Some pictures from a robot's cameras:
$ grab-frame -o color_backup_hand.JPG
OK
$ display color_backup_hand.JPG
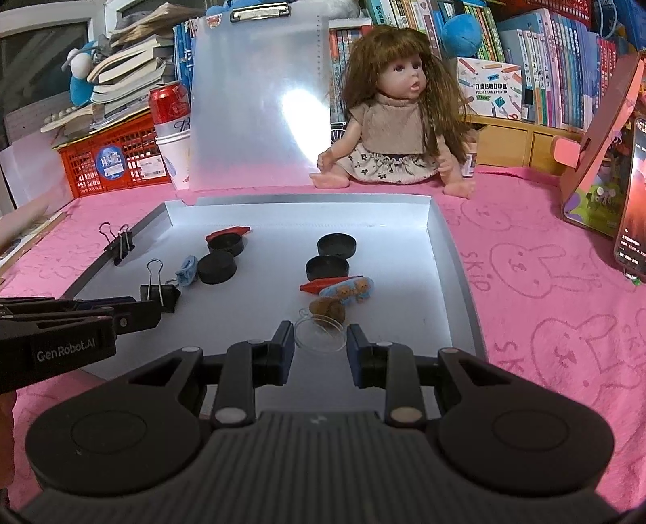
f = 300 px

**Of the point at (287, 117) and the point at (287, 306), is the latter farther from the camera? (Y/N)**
N

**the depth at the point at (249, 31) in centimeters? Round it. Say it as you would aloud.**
thirty-eight centimetres

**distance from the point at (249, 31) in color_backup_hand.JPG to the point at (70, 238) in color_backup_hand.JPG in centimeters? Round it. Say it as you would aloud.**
forty-four centimetres

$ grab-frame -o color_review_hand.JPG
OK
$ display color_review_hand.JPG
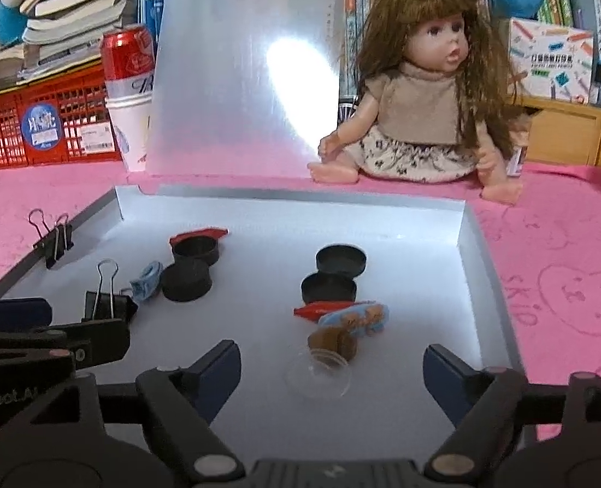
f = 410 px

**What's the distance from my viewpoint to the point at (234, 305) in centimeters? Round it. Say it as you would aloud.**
twenty-four centimetres

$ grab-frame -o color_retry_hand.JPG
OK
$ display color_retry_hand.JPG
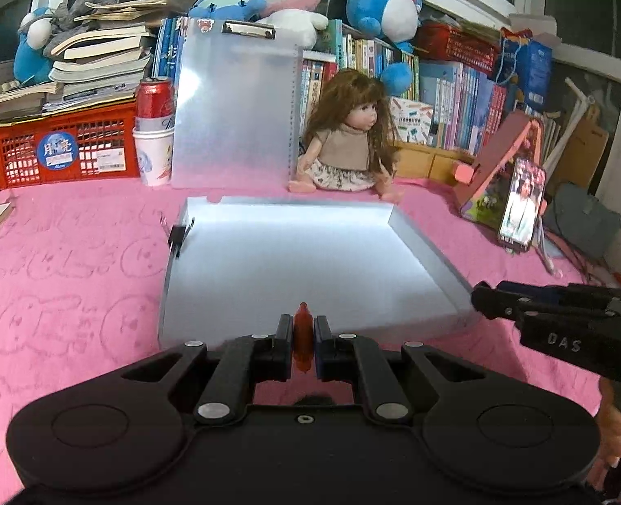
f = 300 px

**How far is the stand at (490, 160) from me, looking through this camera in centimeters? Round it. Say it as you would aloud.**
fifty-one centimetres

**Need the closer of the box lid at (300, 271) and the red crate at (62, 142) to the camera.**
the box lid

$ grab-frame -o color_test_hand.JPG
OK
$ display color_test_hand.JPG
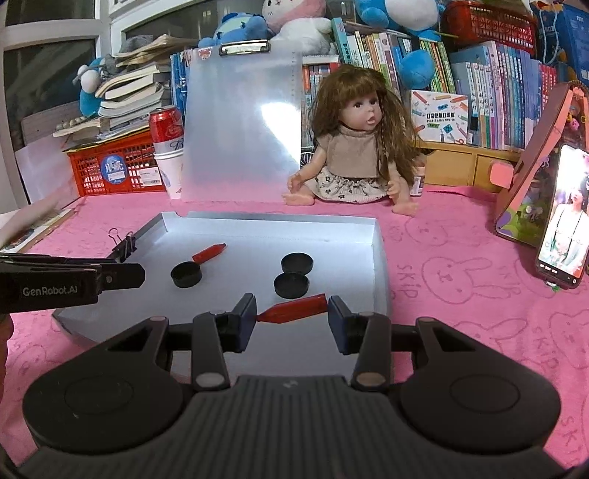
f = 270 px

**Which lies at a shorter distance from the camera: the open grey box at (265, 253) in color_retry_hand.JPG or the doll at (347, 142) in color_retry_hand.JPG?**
the open grey box

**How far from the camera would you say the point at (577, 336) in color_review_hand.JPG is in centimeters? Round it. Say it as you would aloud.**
twenty centimetres

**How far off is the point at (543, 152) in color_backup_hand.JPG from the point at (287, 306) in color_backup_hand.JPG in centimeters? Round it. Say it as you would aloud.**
forty-eight centimetres

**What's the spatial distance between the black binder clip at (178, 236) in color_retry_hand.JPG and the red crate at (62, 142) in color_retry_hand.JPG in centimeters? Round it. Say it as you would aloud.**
forty-one centimetres

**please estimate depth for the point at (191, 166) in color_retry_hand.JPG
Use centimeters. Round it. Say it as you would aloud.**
forty-six centimetres

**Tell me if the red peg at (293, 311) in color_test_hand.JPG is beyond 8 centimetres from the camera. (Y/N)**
Y

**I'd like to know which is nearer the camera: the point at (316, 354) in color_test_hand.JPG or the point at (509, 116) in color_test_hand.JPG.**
the point at (316, 354) in color_test_hand.JPG

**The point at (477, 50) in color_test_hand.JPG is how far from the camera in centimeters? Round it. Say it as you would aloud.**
thirty-six centimetres

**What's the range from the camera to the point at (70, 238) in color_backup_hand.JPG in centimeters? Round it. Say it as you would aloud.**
thirty-six centimetres

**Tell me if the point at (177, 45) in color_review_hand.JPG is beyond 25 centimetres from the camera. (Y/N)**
Y

